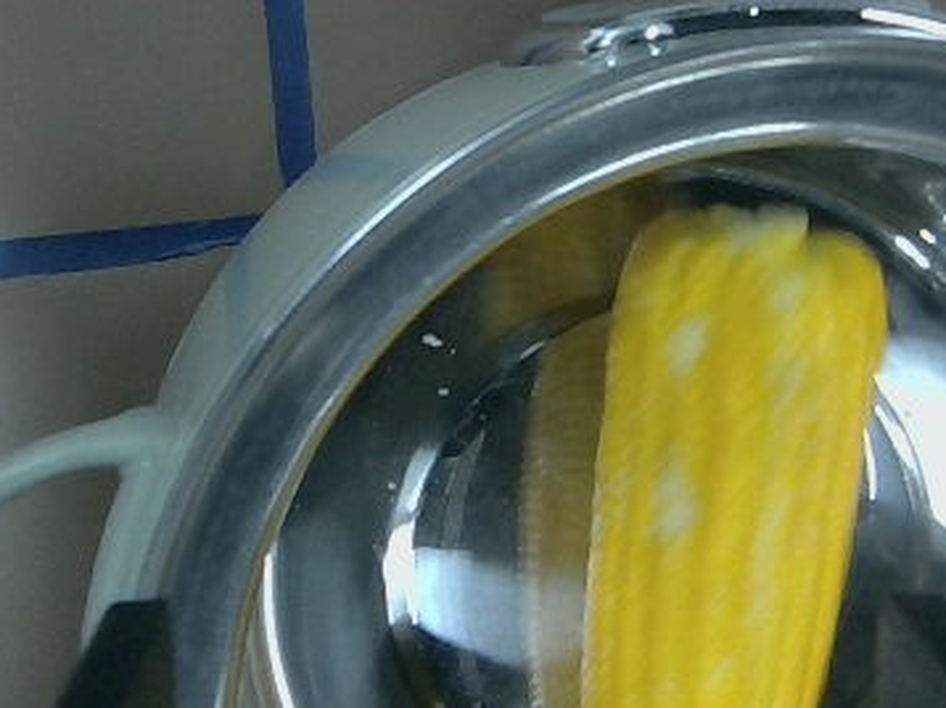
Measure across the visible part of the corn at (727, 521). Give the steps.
Real span ≈ 5.0 cm
Endpoints: (592, 500), (848, 540)
Span in pixels = √((848 − 592)² + (540 − 500)²) = 259 px
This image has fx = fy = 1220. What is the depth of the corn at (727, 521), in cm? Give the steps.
Depth = focal length × real span / span in pixels = 1220 × 5.0 / 259 = 23.6 cm
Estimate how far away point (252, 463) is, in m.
0.195
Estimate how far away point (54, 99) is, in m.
0.314
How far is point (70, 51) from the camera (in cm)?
31.4
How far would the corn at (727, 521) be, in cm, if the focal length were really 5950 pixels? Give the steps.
Depth = focal length × real span / span in pixels = 5950 × 5.0 / 259 = 114.9 cm
